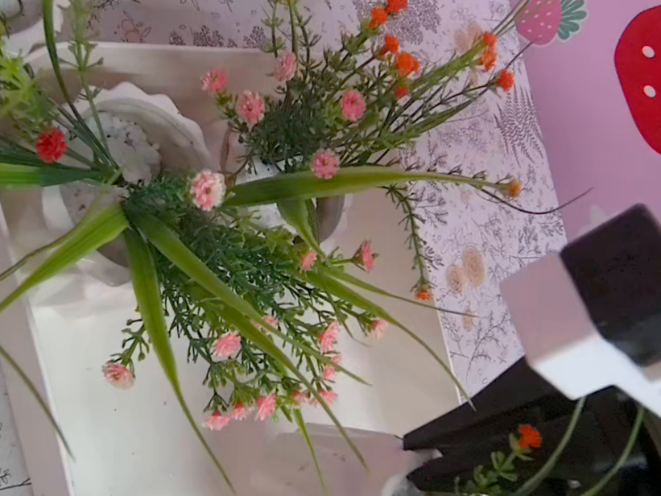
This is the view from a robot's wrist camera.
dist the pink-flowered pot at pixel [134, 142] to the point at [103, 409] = 12.7 cm
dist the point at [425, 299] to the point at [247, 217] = 21.8 cm
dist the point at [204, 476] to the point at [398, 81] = 21.9 cm
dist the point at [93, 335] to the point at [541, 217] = 54.9 cm
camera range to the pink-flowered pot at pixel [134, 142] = 24.9 cm
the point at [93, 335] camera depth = 26.5 cm
